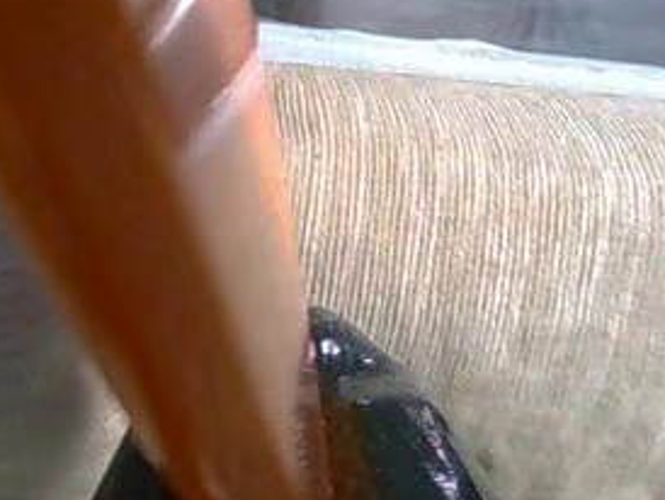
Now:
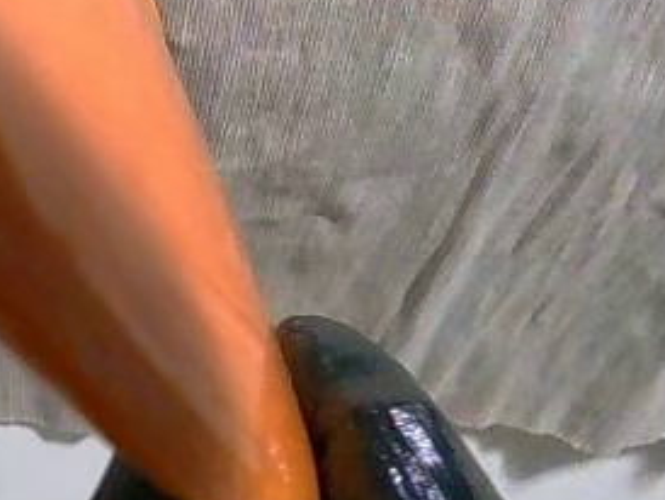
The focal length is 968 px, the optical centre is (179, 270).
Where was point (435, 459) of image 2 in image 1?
on the gripper
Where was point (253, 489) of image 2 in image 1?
moved
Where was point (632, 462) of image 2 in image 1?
out of view
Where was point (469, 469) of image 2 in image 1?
on the gripper
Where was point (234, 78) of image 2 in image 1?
out of view
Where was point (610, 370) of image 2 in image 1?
out of view
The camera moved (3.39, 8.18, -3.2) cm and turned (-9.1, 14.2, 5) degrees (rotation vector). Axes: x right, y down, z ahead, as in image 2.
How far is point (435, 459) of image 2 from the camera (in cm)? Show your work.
In image 1: it moves with the camera, so can't triangulate
Depth by eye ~ 7.0 cm
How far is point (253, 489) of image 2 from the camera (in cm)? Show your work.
In image 1: it moved, so can't triangulate
Depth by eye ~ 6.9 cm
